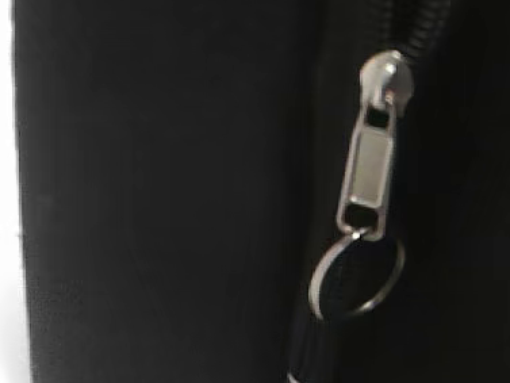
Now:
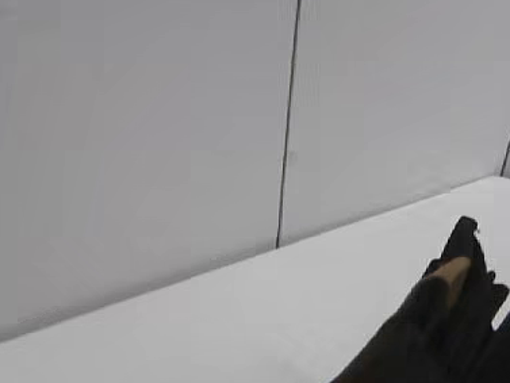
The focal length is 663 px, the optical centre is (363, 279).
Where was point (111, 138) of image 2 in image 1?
out of view
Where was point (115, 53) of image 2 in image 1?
out of view
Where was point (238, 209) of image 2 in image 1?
out of view
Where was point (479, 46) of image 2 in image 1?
out of view
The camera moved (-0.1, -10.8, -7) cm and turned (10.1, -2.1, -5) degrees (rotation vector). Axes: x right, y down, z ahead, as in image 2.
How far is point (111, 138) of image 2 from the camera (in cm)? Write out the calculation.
Match in image 1: out of view, so can't triangulate
Estimated depth ≈ 44.3 cm
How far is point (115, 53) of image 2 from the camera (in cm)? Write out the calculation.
Match in image 1: out of view, so can't triangulate
Estimated depth ≈ 42.1 cm
